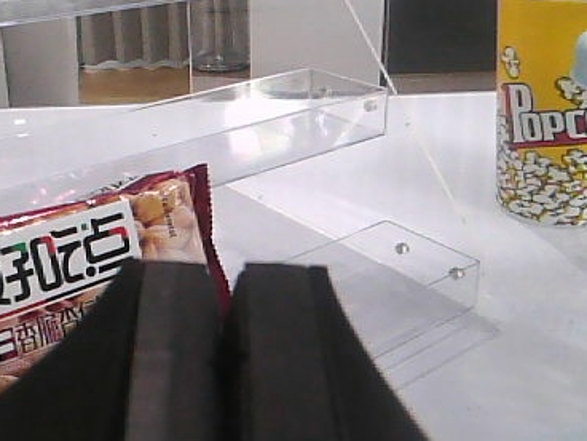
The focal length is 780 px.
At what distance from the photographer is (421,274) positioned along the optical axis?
554 millimetres

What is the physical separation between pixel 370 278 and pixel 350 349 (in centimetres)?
46.0

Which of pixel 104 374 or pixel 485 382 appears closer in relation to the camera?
pixel 104 374

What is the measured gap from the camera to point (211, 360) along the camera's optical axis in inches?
3.67

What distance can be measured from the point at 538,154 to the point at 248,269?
1.731 feet

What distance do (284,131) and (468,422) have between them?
0.186 metres

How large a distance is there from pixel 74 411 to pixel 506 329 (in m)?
0.448

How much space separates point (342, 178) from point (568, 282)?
0.232 m

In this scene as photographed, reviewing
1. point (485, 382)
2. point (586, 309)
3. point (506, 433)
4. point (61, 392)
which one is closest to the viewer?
point (61, 392)

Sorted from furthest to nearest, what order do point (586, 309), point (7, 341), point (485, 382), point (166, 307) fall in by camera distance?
1. point (586, 309)
2. point (485, 382)
3. point (7, 341)
4. point (166, 307)

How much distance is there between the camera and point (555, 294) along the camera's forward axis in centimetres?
53.5

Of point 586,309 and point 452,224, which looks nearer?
point 586,309

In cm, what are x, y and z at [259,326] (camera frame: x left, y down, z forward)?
(0.4, 1.3, 9.6)

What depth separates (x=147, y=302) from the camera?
10.0 centimetres

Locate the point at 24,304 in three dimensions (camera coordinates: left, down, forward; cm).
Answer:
(11.4, 3.6, 32.9)

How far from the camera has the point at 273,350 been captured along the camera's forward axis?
92mm

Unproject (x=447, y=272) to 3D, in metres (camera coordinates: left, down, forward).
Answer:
(-0.104, 0.034, 0.554)

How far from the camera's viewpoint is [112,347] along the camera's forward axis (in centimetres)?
8.9

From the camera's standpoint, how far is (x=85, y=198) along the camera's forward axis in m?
0.356

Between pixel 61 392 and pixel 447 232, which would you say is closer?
pixel 61 392

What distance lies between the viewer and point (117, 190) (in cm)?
36.9

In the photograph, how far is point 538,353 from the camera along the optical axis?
1.555ft

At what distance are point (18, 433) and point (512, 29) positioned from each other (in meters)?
0.558
